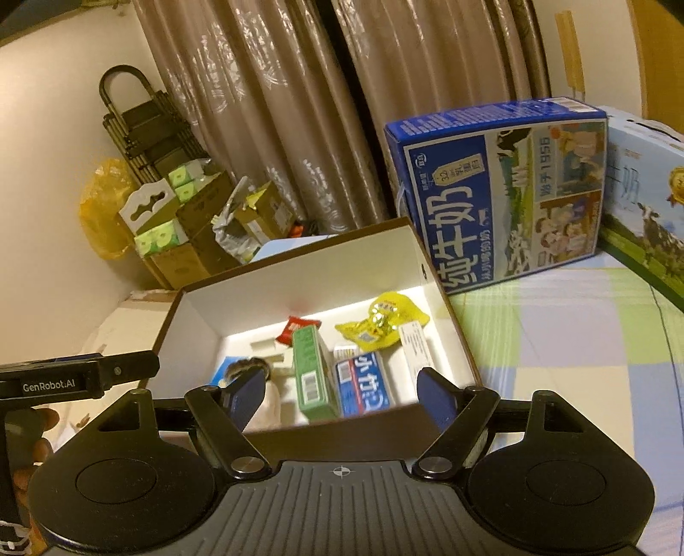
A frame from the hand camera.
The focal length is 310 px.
Operator: Distance from camera to the spot at pixel (272, 57) minus distance to the spot at pixel (184, 300): what is it?
Robot: Roughly 72.6 centimeters farther from the camera.
Operator: Which has the larger distance to the camera, the spot at pixel (502, 303) or the spot at pixel (193, 472)?
Robot: The spot at pixel (502, 303) is further away.
Operator: From this vantage point, how far off is the spot at pixel (391, 187)?
Robot: Looks like 145.9 centimeters.
Operator: From the spot at pixel (193, 472), how far is the spot at pixel (285, 448)?
Robot: Approximately 21.2 centimeters.
Operator: The spot at pixel (84, 159) further away than the spot at pixel (285, 448)?
Robot: Yes
